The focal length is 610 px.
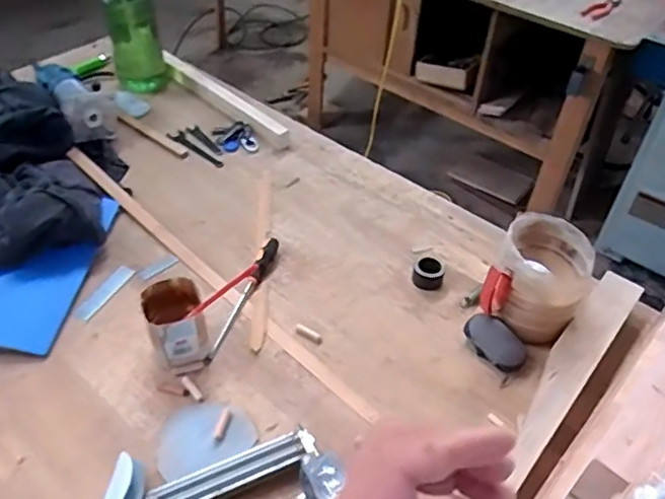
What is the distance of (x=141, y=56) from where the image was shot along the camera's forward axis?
1249mm

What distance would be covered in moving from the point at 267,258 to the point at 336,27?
5.429 feet

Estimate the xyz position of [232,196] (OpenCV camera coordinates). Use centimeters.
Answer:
(-17.1, -9.1, 103.5)

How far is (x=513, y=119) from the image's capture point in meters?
1.957

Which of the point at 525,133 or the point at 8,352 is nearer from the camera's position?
the point at 8,352

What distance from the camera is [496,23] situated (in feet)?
5.870

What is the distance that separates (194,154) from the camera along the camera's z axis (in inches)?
43.95

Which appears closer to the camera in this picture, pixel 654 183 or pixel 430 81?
pixel 654 183

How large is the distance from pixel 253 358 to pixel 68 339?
0.243 meters

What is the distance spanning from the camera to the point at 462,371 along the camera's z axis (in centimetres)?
79.8

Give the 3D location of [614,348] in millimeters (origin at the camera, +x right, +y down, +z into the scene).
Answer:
(366, 128, 786)

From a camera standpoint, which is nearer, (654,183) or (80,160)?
(80,160)

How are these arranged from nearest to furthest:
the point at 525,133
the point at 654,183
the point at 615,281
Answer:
the point at 615,281, the point at 654,183, the point at 525,133

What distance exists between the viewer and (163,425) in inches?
28.50

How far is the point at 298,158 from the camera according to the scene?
1.108 metres

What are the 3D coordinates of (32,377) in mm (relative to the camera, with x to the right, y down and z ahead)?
(-372, 159, 753)

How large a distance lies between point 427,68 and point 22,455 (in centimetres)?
171.7

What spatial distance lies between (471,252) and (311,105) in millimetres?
1696

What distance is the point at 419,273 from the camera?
89.3 cm

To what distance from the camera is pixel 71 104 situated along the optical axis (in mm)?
1064

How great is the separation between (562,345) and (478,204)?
4.583ft

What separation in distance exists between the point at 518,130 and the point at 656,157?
42.7cm

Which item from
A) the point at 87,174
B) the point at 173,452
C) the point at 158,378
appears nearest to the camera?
the point at 173,452
